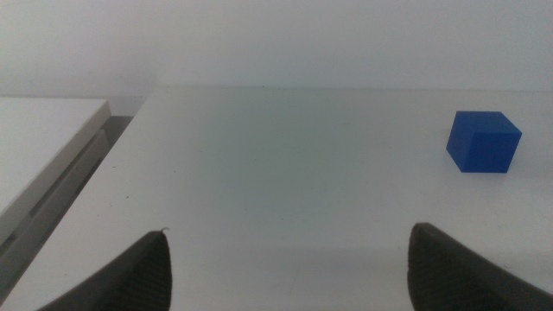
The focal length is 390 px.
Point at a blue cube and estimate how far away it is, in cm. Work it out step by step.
Location: (482, 142)
Edges: (482, 172), (484, 111)
Span in pixels = √((484 - 482)² + (172 - 111)²) = 61 px
Real span ≈ 6.7 cm
Depth = focal length · real span / span in pixels = 390 · 6.7 / 61 = 42.8 cm
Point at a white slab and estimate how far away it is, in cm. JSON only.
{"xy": [43, 148], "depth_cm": 45.6}
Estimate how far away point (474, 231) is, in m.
0.352
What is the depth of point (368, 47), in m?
0.580
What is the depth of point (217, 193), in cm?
39.3
